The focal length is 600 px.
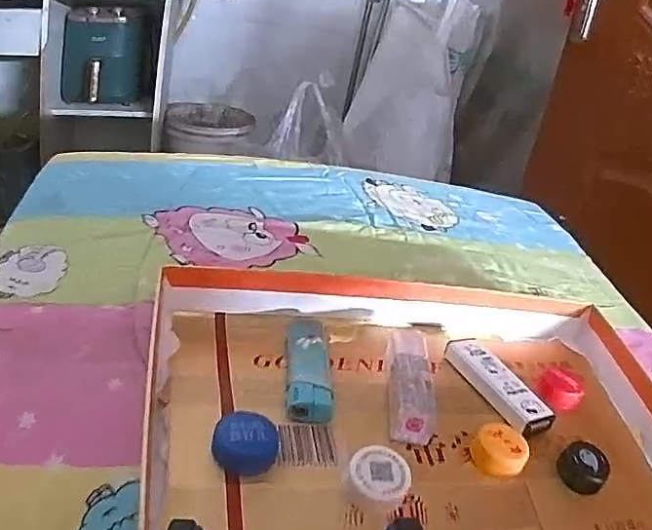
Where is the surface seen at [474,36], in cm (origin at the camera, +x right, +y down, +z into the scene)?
(36.8, -58.6, 140.2)

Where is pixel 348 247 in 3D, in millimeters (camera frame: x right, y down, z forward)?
(18, -13, 471)

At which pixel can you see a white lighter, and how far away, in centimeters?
(499,383), 32.9 centimeters

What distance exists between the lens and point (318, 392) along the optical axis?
0.29 meters

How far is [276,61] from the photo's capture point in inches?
77.87

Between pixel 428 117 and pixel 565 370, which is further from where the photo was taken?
pixel 428 117

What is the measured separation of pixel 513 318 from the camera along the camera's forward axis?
1.297 ft

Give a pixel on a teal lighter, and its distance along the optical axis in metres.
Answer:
(309, 370), 0.305 metres

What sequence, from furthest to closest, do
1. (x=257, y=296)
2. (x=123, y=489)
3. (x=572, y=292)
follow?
1. (x=572, y=292)
2. (x=257, y=296)
3. (x=123, y=489)

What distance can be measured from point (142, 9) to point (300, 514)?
158.2cm

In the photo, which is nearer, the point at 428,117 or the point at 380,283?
the point at 380,283

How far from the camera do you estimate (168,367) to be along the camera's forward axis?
0.31 metres

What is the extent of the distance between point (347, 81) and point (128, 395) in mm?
1888

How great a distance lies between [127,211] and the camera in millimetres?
465

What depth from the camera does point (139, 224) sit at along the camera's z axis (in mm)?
448

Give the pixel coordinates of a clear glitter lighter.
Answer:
[411, 383]

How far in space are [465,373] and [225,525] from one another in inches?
6.99

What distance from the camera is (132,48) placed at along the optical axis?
1549mm

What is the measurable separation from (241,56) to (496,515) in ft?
6.29

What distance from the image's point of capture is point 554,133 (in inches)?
40.78
